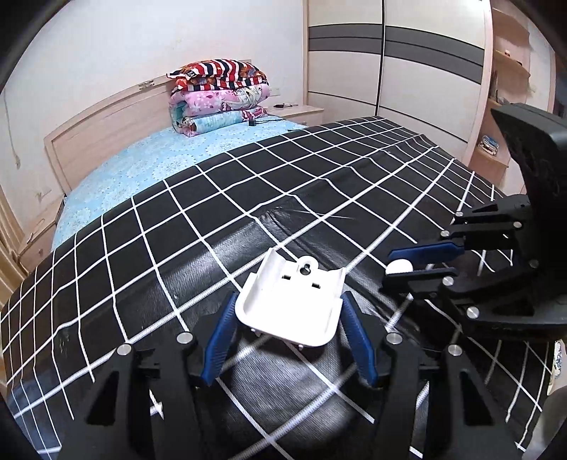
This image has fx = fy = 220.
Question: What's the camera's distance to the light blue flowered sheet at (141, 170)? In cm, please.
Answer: Approximately 88.0 centimeters.

